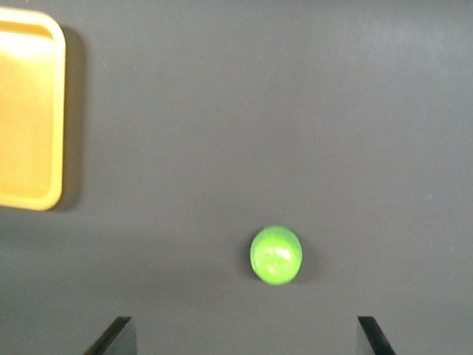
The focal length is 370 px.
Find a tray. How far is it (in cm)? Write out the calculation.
Location: (8, 51)
Opposite edges: (8, 9), (8, 205)
Apparent size = 205 - 9 = 196 px
Real size ≈ 26.9 cm
Distance = focal length × real size / apparent size = 370 × 26.9 / 196 = 50.8 cm
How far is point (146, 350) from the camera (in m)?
0.600
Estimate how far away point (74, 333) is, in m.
0.599
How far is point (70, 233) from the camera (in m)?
0.569
